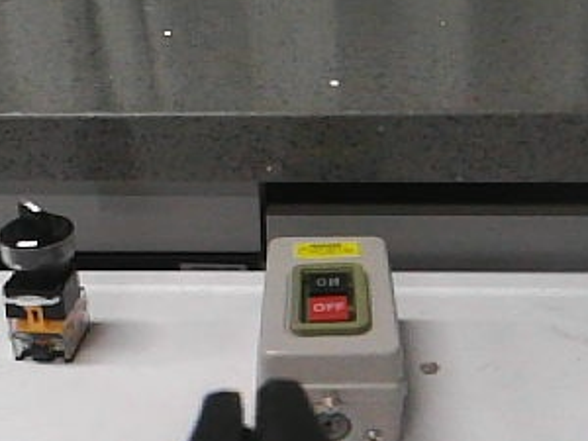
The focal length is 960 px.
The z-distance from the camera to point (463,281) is 52.7 cm.
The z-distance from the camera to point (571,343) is 47.1 cm.
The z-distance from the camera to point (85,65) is 58.1 cm.
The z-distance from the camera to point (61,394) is 44.0 cm.
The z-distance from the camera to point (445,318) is 49.3 cm.
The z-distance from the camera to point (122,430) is 41.7 cm.
